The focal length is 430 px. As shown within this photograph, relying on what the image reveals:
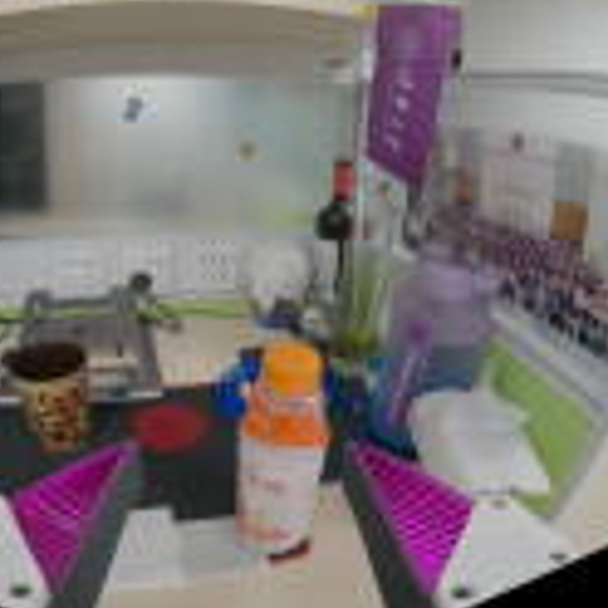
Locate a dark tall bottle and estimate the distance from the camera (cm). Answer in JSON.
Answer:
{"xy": [335, 247], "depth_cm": 70.6}

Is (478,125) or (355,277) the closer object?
(478,125)

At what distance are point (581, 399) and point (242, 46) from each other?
0.667m

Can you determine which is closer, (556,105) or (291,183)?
(556,105)

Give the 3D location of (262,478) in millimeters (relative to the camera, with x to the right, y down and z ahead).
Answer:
(-26, 125, 288)

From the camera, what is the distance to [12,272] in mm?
601

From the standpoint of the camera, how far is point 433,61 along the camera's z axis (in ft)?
1.181

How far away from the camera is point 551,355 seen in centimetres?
36.1

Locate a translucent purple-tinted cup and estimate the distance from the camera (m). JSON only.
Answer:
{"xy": [433, 340], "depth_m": 0.409}

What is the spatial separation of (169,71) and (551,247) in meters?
0.586

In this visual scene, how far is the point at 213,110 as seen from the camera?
64.0cm

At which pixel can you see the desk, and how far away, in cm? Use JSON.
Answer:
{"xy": [203, 605], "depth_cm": 27.8}

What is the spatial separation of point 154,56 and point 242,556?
0.674 m

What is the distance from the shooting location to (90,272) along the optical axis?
0.642 metres

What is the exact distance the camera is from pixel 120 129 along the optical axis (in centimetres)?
60.2

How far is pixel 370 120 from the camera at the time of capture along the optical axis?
485 millimetres

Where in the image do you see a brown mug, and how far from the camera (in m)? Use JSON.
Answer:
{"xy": [51, 389], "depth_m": 0.351}

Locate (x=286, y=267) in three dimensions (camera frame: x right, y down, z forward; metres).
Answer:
(-0.026, -0.056, 0.655)

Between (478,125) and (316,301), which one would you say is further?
(316,301)

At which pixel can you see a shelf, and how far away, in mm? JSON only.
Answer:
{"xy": [129, 17], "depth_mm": 394}

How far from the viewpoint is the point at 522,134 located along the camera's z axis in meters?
0.363

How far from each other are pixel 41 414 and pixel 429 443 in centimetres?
37.9
